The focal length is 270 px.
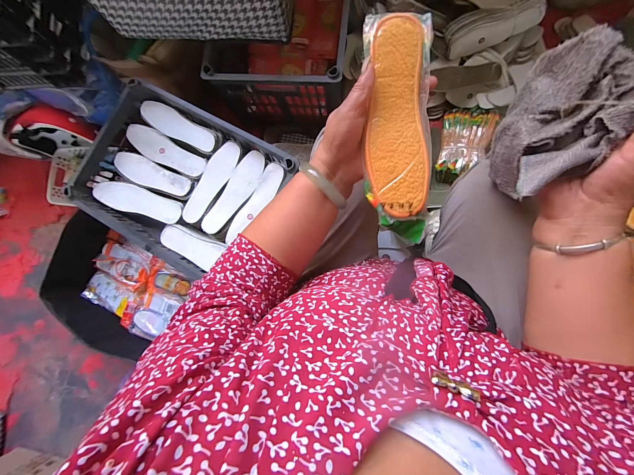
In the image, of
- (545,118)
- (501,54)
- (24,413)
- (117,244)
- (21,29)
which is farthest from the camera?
(24,413)

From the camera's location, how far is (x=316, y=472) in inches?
5.16

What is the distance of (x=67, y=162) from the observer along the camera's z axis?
2.979 ft

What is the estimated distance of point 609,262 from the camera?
0.245 metres

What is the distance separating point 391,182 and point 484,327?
0.610 feet

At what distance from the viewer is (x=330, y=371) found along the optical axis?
0.595 feet

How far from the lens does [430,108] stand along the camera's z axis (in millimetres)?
824

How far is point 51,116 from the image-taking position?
80.7cm

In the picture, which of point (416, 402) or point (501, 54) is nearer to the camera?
point (416, 402)

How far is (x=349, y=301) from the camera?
23.9cm

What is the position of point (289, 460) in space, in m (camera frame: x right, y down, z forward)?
(-0.014, 0.114, 0.137)

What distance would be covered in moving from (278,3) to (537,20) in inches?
27.30

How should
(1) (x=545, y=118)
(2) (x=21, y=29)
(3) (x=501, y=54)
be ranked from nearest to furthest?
(1) (x=545, y=118) → (2) (x=21, y=29) → (3) (x=501, y=54)

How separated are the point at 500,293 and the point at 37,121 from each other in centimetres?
122.8

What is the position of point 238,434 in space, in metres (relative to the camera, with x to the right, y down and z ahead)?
(-0.041, 0.103, 0.140)

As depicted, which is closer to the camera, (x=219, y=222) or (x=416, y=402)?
(x=416, y=402)

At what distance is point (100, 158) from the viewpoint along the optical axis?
2.294 feet

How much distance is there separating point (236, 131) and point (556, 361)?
661 millimetres

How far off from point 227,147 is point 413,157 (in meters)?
0.519

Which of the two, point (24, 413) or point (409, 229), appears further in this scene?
point (24, 413)

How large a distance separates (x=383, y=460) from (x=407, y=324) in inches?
3.87

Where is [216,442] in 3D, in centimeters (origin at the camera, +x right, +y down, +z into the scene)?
(-5.2, 10.7, 14.0)

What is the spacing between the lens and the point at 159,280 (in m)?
0.826
